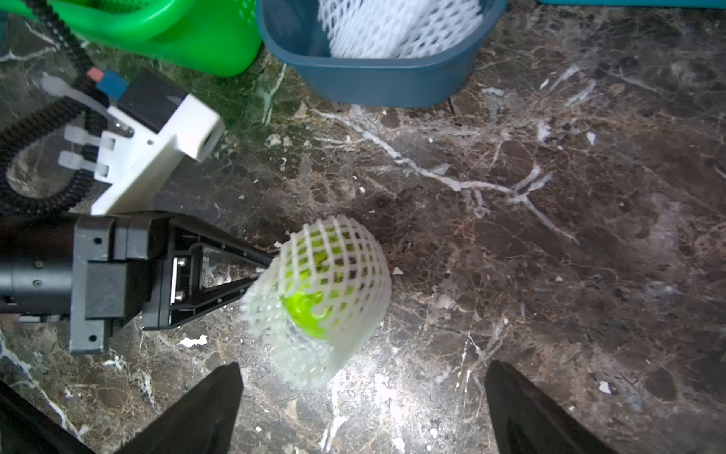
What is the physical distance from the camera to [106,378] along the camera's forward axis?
0.259m

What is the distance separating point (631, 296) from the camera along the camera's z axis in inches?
6.57

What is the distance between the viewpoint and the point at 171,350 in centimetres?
24.5

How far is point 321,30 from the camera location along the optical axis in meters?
0.224

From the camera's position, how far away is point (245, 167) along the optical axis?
9.68 inches

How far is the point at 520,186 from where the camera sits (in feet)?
0.619

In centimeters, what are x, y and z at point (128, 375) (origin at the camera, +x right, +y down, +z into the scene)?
(-23.1, 13.2, 25.3)

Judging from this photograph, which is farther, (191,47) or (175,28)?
(191,47)

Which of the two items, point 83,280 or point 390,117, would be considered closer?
point 83,280

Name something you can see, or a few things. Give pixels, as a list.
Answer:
- mesh (337, 251)

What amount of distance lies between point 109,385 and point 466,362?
0.344 metres

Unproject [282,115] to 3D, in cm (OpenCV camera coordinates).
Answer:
(-7.3, -10.5, 24.2)

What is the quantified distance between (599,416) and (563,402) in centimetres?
2.1

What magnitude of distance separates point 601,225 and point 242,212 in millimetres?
286

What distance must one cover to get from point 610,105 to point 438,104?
0.387 ft

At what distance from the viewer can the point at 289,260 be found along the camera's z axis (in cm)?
14.3

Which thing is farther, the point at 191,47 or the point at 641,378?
the point at 191,47

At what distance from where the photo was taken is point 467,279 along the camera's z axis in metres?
0.191
